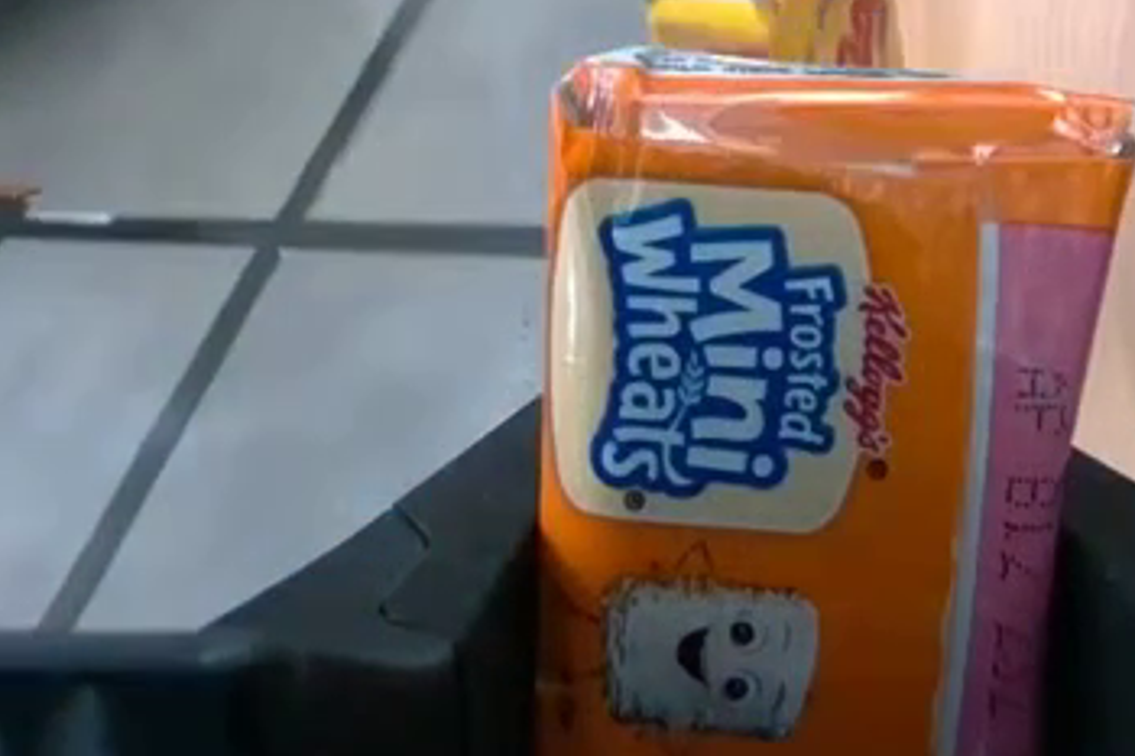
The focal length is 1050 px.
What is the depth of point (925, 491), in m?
0.071
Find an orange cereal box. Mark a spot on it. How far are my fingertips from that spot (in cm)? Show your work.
Where the fingertips would meet: at (769, 429), depth ~ 11.0 cm
Orange cereal box: at (835, 225), depth ~ 6.9 cm
Forward = object depth - fingertip depth = 6.9 - 11.0 = -4.1 cm
Right of the fingertips ~ 0.1 cm
Down from the fingertips ~ -2.0 cm
Straight-line distance = sqrt(forward**2 + right**2 + down**2) = sqrt((-4.1)**2 + 0.1**2 + (-2.0)**2) = 4.6 cm
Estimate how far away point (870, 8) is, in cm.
30.5
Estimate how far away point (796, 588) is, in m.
0.072
